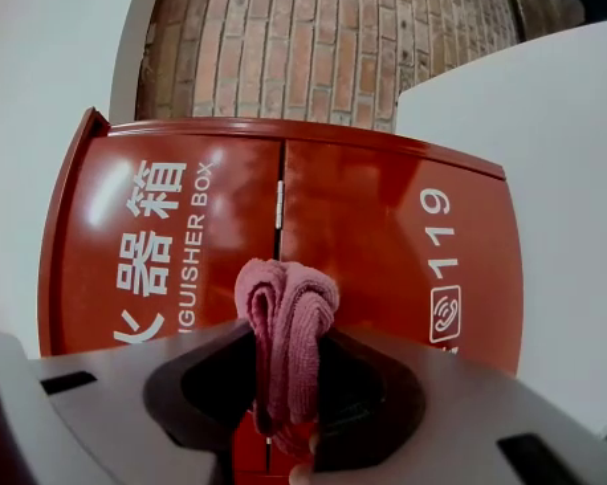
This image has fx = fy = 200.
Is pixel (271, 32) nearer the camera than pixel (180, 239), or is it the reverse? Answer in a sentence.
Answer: For pixel (271, 32) versus pixel (180, 239), closer to the camera is pixel (180, 239).
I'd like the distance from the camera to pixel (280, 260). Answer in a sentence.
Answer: The picture puts pixel (280, 260) at a depth of 0.140 m.
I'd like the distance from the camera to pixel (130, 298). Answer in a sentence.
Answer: The camera is separated from pixel (130, 298) by 0.115 m.
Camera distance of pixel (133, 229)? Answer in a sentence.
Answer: The range from the camera to pixel (133, 229) is 0.120 m.
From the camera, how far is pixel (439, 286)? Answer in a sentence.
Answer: In camera coordinates, pixel (439, 286) has a depth of 0.155 m.
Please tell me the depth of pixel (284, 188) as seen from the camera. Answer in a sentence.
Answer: From where the picture was taken, pixel (284, 188) is about 0.146 m away.
